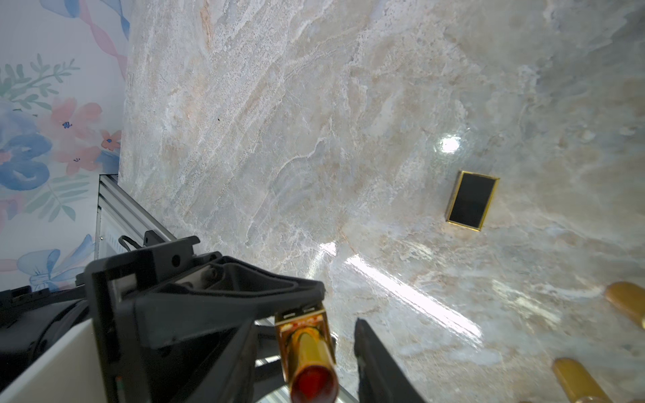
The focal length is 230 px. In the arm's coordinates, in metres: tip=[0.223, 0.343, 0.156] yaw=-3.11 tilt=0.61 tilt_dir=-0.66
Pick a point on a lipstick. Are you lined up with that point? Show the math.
Lipstick: pixel (307, 352)
Going straight down, the gripper lands at: (310, 330)
Offset right in the picture ≈ 0.006 m
Offset up in the picture ≈ 0.002 m
Picture right, in the arm's axes = (cos(yaw), sin(yaw)) = (cos(-3.11), sin(-3.11)) = (-1.000, -0.032)
Picture up, in the arm's axes = (-sin(yaw), cos(yaw)) = (0.032, -1.000)
Move = offset right · picture right + offset up · picture up = 0.006 · (-1.000, -0.032) + 0.002 · (0.032, -1.000) = (-0.006, -0.002) m
Target = tip + move = (0.223, 0.343) + (-0.006, -0.002) = (0.217, 0.341) m
Length of the move = √((-0.006)² + (-0.002)²) = 0.006 m
Lined up (within 0.02 m)? 0.006 < 0.02, so yes
